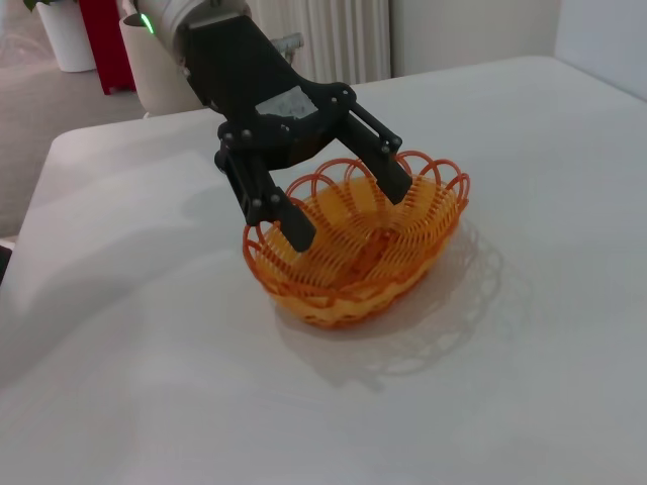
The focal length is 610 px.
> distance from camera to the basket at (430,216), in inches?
16 inches
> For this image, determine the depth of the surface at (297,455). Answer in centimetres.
29 centimetres
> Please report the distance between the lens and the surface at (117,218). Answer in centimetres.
50 centimetres
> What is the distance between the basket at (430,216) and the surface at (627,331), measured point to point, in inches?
6 inches
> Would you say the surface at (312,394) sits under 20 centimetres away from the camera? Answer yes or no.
No
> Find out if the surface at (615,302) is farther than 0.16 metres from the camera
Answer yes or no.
Yes
